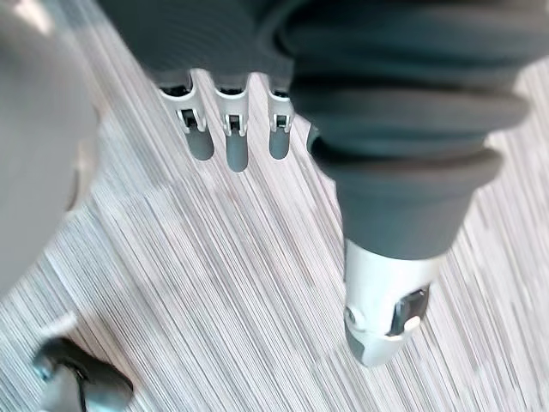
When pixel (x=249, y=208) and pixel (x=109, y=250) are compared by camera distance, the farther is pixel (x=249, y=208).
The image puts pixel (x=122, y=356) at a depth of 19.3 inches.
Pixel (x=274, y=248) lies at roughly 23.8 inches from the camera.
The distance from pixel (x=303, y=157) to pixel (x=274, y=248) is 9.2 inches.
